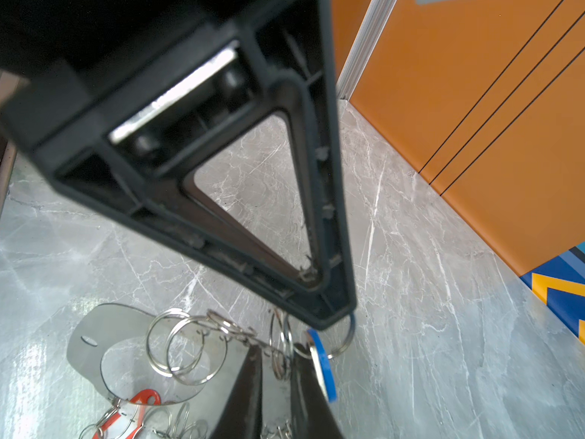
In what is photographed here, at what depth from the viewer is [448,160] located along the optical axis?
23.31 inches

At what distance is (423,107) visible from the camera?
0.621m

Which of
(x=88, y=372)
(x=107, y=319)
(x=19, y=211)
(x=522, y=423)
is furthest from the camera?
(x=522, y=423)

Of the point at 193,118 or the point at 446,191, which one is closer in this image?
the point at 193,118

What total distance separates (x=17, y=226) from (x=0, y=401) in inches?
6.09

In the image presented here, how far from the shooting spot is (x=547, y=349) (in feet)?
1.290

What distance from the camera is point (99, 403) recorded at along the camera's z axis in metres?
0.190

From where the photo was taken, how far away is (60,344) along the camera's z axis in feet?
0.662

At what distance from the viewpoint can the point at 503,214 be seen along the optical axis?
1.715 ft

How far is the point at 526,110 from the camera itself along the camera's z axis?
1.555ft

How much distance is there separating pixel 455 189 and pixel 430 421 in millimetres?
462

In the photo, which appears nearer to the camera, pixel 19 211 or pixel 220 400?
pixel 220 400

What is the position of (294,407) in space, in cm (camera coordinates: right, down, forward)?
(0.0, 5.4, 8.0)

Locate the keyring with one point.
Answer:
[167, 345]

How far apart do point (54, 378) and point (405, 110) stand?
76.2 centimetres

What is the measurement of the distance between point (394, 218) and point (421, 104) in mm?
325

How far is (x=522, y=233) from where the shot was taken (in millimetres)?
504

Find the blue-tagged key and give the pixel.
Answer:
(324, 370)

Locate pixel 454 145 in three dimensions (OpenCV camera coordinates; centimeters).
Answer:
(35.2, -15.3, 57.6)
